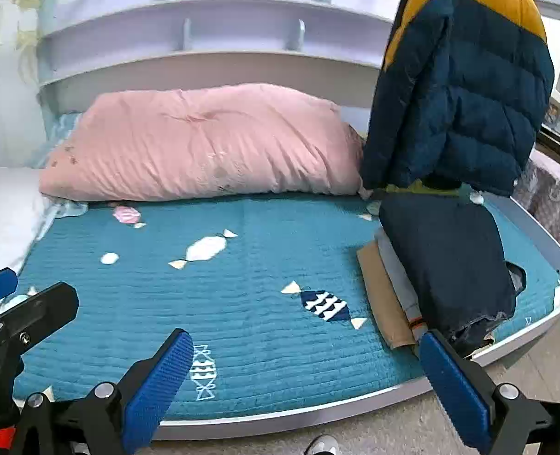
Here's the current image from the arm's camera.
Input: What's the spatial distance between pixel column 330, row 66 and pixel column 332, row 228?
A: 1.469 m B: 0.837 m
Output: B
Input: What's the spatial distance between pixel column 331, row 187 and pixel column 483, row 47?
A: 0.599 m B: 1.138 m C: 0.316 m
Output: A
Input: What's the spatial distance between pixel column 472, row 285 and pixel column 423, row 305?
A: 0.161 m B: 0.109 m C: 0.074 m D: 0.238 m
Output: B
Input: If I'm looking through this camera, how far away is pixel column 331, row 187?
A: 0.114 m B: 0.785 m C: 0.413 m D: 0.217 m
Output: B
